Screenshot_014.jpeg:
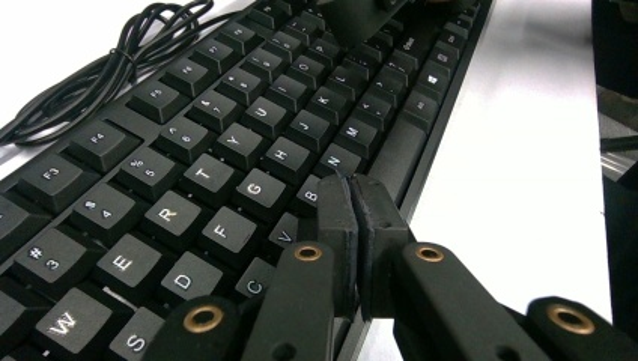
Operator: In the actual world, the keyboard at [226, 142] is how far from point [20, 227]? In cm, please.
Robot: 6.8 centimetres
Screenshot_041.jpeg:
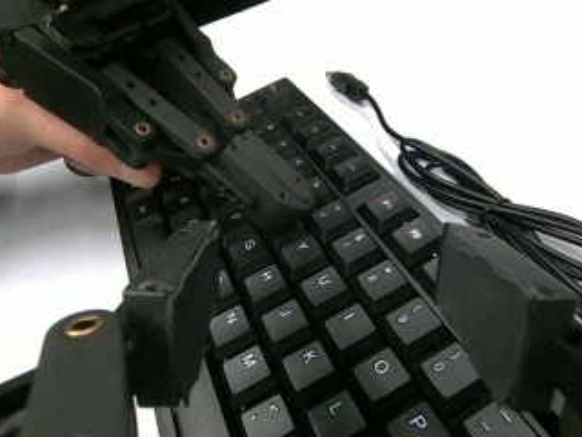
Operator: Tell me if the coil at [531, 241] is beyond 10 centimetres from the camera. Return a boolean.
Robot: true
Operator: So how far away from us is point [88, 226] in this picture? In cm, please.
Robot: 23.1 centimetres
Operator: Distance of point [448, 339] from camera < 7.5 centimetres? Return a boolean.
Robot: false
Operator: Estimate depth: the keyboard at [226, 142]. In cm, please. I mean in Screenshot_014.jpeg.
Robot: 12.8 centimetres
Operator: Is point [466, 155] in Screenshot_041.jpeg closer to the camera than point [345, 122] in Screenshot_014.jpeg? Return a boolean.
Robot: false
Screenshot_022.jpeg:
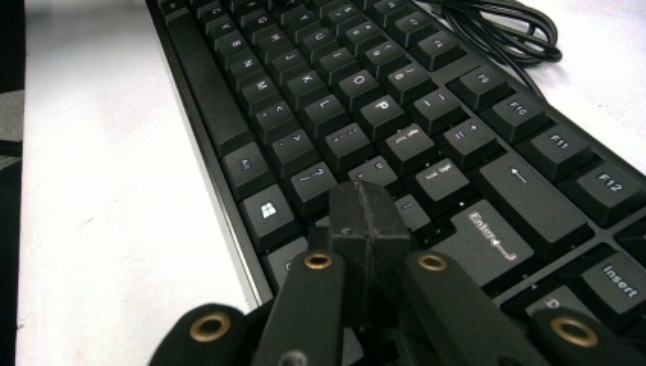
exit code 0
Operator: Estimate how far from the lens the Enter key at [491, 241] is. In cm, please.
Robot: 10.0 centimetres
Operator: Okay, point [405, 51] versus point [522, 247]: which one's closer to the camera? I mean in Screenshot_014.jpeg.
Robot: point [522, 247]
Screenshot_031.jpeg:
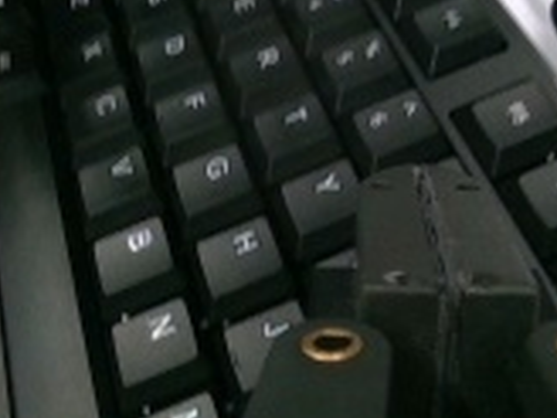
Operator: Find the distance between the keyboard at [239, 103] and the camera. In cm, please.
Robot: 16.3 centimetres
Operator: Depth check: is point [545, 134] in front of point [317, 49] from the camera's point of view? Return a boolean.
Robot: true
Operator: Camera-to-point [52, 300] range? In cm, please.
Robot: 14.8 centimetres
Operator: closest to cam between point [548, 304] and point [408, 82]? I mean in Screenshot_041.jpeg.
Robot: point [548, 304]
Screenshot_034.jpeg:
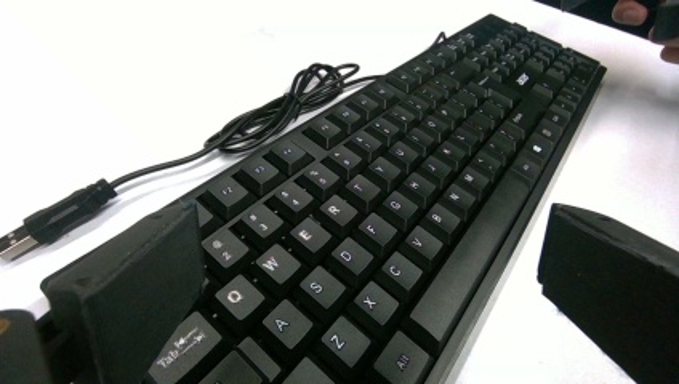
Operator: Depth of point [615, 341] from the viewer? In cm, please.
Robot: 7.0 centimetres
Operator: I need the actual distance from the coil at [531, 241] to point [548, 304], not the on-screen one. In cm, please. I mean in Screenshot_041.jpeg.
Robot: 10.9 centimetres
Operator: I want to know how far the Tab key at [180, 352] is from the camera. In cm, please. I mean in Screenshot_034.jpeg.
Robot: 11.1 centimetres
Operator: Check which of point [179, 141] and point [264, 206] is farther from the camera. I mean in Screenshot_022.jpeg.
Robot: point [179, 141]
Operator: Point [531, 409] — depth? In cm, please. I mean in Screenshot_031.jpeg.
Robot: 6.6 centimetres
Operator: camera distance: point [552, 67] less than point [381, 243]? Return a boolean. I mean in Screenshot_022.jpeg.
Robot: false
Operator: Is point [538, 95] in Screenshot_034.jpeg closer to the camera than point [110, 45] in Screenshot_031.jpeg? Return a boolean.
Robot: false
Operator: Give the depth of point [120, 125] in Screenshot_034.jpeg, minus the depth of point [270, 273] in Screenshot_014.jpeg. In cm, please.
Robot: 10.0 centimetres
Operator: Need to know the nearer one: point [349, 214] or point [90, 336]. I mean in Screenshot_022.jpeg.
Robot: point [349, 214]
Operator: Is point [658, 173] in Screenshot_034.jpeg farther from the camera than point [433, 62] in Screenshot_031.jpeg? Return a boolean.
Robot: true
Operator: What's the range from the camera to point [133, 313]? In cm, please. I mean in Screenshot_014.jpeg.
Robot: 9.4 centimetres
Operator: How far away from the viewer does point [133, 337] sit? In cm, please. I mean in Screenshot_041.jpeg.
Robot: 6.4 centimetres
